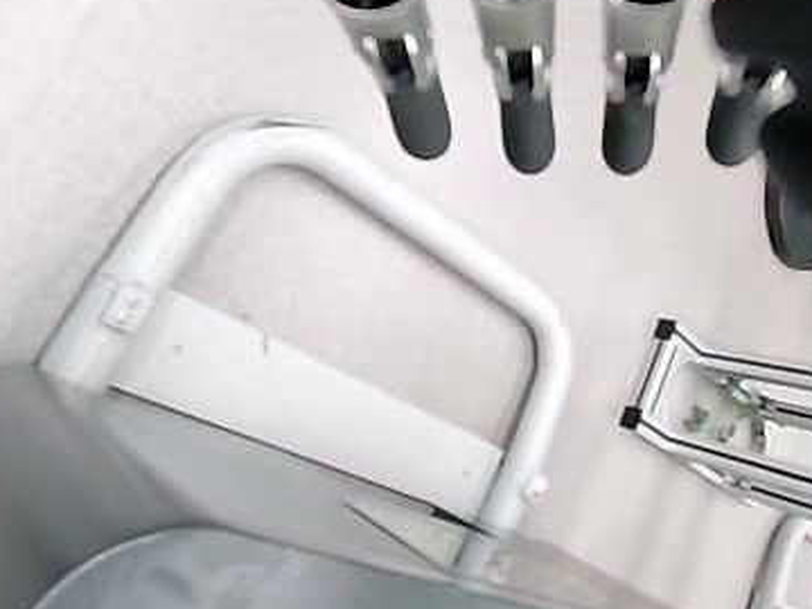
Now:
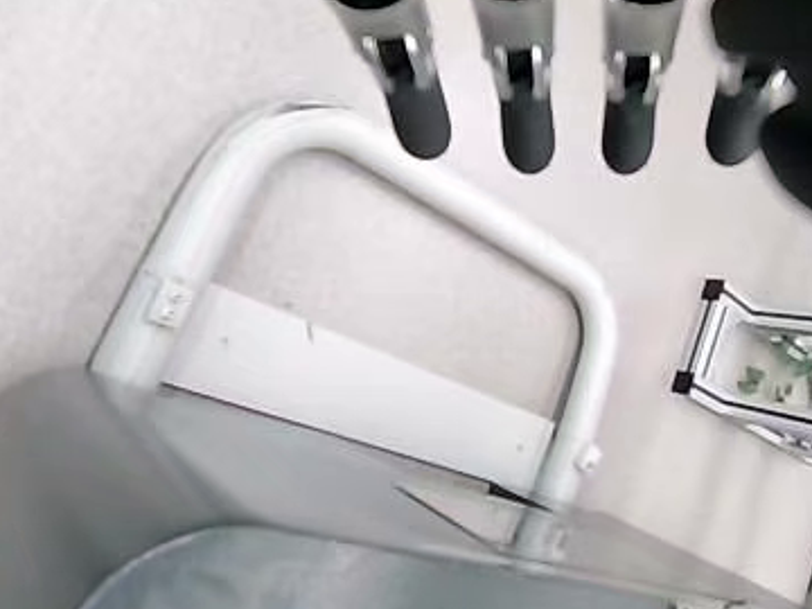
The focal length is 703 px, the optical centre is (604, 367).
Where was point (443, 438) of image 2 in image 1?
[390, 458]
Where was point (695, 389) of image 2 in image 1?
[642, 424]
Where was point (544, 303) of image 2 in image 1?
[500, 331]
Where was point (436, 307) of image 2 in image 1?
[394, 328]
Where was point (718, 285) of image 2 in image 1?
[670, 325]
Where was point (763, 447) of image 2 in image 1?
[704, 486]
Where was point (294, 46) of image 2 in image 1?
[274, 65]
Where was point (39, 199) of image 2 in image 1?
[2, 193]
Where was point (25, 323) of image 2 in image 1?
out of view
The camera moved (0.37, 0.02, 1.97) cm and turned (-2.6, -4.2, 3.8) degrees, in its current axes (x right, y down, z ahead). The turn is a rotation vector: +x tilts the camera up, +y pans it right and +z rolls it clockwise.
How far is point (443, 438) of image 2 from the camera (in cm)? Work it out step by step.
Match in image 1: (390, 458)
Lens distortion: small
With the camera's turn undone = (390, 458) rotated by (2.6, 4.2, -3.8) degrees = (451, 436)
Parallax in x = 451 − 443 = 8 px, too small to triangulate
Depth by eye ≈ 65.1 cm
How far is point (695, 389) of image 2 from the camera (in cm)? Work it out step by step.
Match in image 1: (642, 424)
Lens distortion: small
With the camera's turn undone = (642, 424) rotated by (2.6, 4.2, -3.8) degrees = (696, 388)
Parallax in x = 696 − 695 = 1 px, too small to triangulate
Depth by eye ≈ 92.2 cm
